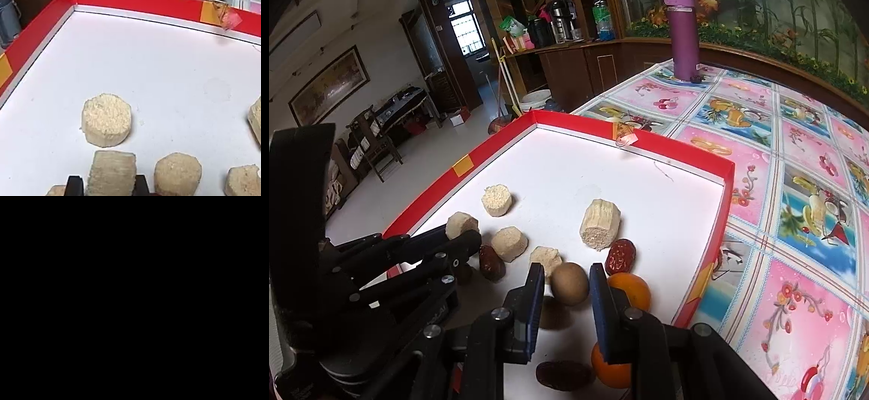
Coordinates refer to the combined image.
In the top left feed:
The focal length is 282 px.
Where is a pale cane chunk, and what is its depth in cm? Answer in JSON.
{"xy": [111, 178], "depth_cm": 10.6}
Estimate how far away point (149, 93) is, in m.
0.189
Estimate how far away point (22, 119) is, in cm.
17.9
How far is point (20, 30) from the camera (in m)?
1.542
